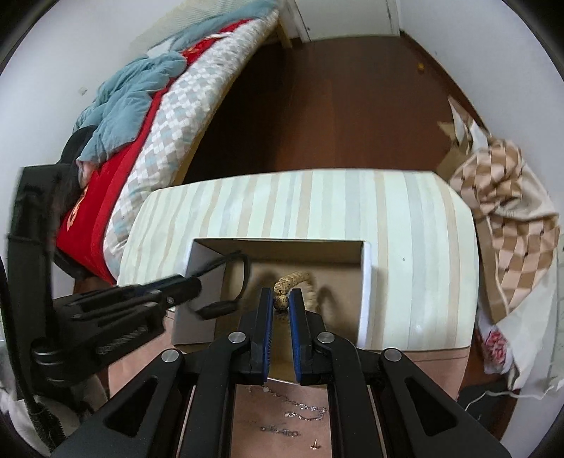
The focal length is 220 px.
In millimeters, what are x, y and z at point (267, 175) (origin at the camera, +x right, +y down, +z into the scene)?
(-19, -95, 312)

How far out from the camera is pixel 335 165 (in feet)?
2.645

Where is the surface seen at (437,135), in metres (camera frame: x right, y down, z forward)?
(0.694, -0.459, 0.692)

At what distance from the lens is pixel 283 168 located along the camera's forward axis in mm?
880

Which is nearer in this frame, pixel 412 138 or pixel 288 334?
pixel 288 334

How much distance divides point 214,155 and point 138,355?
1.024 m

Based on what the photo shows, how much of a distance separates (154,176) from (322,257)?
0.448 metres

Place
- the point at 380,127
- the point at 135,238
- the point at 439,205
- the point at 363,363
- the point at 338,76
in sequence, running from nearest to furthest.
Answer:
the point at 363,363 → the point at 439,205 → the point at 135,238 → the point at 380,127 → the point at 338,76

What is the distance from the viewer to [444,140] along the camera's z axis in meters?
0.675

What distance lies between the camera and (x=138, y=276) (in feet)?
1.126

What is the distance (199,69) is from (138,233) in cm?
65.9

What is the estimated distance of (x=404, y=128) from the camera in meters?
0.759

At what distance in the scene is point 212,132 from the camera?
1162 millimetres

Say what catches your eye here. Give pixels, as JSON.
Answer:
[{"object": "beaded bracelet", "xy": [293, 280]}]

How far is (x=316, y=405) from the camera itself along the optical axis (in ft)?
0.605

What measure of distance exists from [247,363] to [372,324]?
0.571ft

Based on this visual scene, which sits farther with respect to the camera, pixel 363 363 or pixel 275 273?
pixel 275 273

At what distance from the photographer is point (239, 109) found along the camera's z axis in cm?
117.4
